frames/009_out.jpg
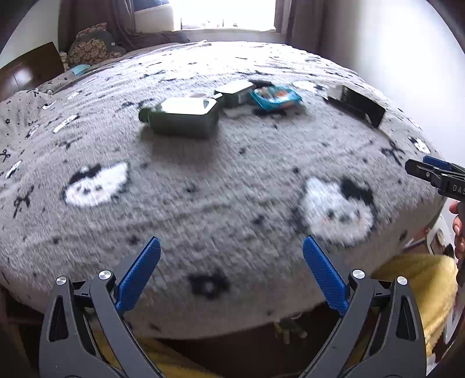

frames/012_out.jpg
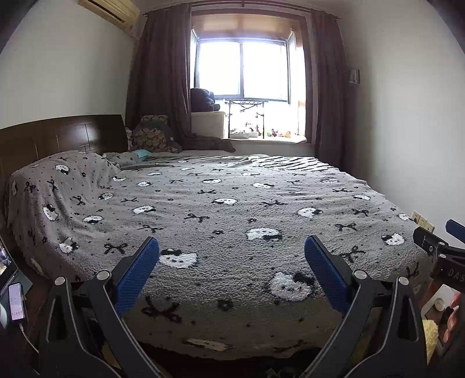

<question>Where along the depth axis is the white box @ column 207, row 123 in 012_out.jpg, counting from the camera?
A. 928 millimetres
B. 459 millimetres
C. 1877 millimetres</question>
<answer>C</answer>
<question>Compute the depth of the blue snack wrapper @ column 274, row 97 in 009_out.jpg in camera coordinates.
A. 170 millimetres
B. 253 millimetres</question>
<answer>B</answer>
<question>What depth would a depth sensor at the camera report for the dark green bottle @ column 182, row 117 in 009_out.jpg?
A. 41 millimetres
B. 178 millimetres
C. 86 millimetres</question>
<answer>B</answer>
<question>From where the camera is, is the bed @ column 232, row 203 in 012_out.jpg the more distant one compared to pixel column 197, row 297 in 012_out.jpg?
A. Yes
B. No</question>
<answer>A</answer>
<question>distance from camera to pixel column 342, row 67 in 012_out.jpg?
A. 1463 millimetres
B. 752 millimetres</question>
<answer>A</answer>
